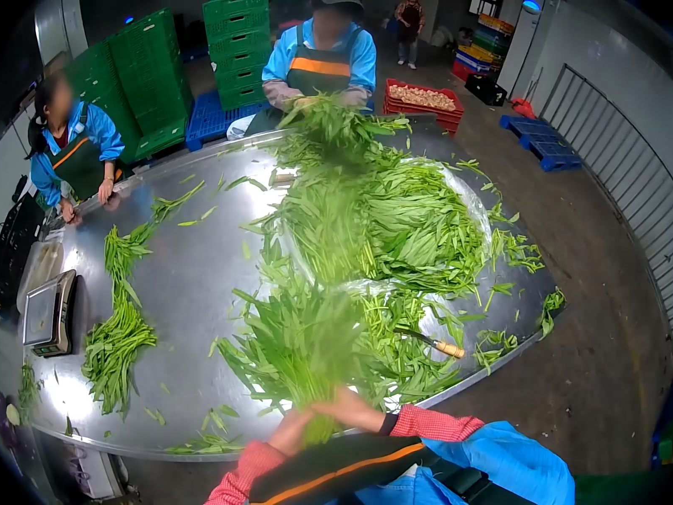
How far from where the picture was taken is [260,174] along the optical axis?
891 mm

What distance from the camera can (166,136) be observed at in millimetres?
1942

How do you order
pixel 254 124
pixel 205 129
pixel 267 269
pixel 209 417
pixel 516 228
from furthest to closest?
pixel 205 129 → pixel 254 124 → pixel 516 228 → pixel 267 269 → pixel 209 417

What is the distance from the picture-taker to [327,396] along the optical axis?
42.9 cm

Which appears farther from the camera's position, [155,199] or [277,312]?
[155,199]

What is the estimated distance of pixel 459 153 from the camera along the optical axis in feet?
3.238

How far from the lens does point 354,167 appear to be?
2.535ft

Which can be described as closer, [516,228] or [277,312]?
[277,312]

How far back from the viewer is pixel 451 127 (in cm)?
163.6

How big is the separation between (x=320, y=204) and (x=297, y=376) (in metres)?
0.443

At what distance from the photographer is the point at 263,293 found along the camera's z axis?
674 millimetres

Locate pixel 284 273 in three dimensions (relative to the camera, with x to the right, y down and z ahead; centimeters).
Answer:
(-14.4, 5.8, 70.6)

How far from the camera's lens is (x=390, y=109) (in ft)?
5.166

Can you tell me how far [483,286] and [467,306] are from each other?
91 millimetres

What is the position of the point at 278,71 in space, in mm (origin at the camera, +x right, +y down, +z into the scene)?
(-238, -719, 832)

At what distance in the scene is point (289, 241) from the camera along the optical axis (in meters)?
0.726

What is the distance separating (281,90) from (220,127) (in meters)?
1.650

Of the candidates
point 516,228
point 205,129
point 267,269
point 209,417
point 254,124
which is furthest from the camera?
point 205,129

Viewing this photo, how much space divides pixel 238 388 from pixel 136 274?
1.765 feet

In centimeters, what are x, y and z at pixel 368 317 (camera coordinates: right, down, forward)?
(7.8, 15.9, 61.2)

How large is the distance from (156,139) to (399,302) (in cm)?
269.0

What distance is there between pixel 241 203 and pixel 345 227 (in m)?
0.407

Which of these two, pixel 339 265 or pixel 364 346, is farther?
pixel 339 265
